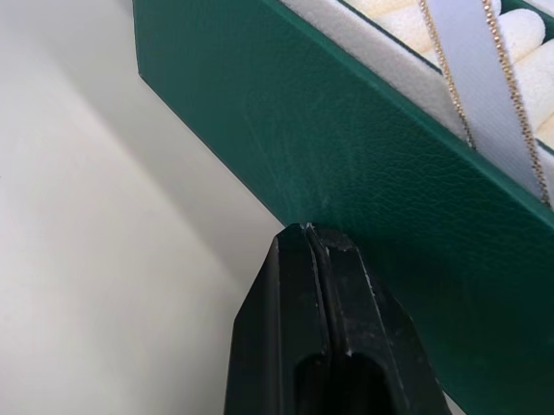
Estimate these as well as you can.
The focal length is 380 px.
Is the spot at pixel (33, 66) located more distant from the camera compared to the spot at pixel (331, 252)? Answer: yes
what depth is the spot at pixel (326, 228) at Answer: approx. 8.6 centimetres
how far is it the spot at pixel (471, 173) to the spot at pixel (373, 204) Answer: approx. 2.0 centimetres
Let me know the depth of the spot at pixel (368, 220). Answer: approx. 8.0 centimetres
What is the depth value of the spot at pixel (246, 232)? Answer: approx. 11.0 centimetres
The spot at pixel (471, 173) is how far from the camera? Answer: approx. 6.2 centimetres
Give me the depth of the spot at pixel (373, 204). Answer: approx. 7.7 centimetres
how far away is the spot at pixel (326, 228) from the spot at pixel (33, 66) Answer: approx. 11.6 centimetres
